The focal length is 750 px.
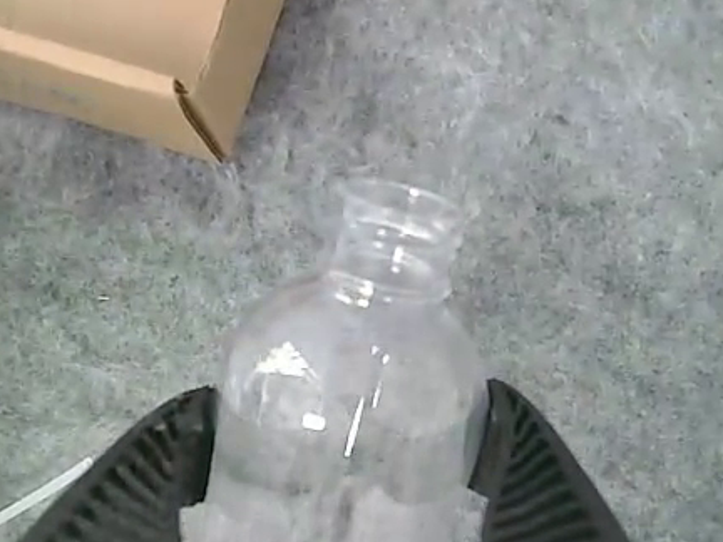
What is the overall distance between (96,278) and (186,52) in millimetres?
73

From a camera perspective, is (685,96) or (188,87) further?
(685,96)

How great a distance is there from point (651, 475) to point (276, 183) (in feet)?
0.440

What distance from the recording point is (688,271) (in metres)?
0.216

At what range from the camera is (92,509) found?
0.316ft

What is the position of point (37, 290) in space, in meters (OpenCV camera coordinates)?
(-0.095, 0.006, 0.221)

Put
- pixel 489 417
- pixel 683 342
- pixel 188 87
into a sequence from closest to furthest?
pixel 489 417, pixel 188 87, pixel 683 342

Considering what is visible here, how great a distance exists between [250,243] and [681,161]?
0.129m

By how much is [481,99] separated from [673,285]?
0.078m

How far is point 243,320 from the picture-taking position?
0.217m

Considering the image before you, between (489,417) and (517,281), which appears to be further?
(517,281)

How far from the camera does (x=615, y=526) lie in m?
0.095

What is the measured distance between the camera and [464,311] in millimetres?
215

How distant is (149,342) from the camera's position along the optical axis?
0.217 metres

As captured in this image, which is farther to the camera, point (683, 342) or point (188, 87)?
point (683, 342)

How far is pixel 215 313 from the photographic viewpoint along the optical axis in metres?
0.217

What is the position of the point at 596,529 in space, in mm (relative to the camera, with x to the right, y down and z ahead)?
(30, 32, 94)

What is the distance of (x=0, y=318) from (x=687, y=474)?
198 mm

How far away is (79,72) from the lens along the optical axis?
0.551 ft

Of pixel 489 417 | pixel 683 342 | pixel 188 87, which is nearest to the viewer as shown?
pixel 489 417

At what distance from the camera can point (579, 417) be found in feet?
0.686

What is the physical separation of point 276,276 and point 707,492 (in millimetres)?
133

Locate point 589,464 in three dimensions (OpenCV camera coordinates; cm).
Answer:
(6.3, 5.3, 20.8)
